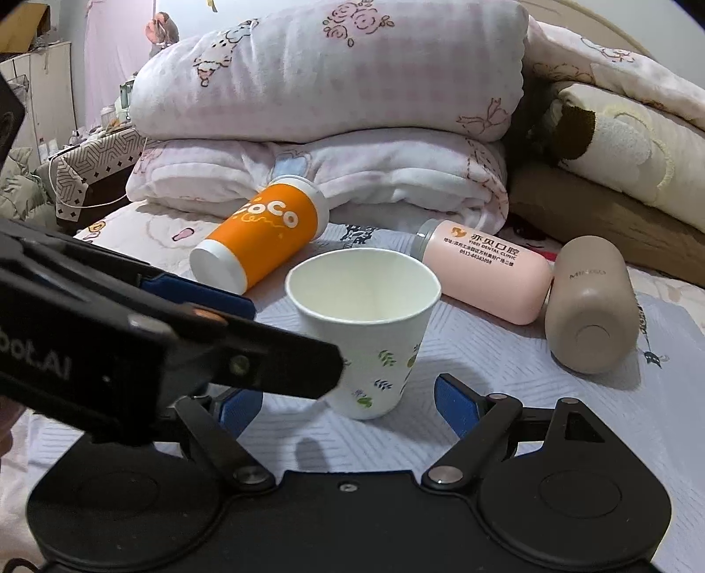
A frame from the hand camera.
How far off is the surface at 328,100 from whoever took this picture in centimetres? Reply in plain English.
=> Around 32.9 cm.
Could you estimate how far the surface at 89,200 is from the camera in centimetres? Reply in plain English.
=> Depth: 80.8 cm.
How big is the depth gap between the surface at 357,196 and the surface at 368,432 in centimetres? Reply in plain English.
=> Roughly 19.7 cm farther from the camera.
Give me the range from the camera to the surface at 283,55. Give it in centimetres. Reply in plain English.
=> Approximately 30.5 cm.
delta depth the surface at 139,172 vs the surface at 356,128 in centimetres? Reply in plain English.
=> Just about 9.8 cm.
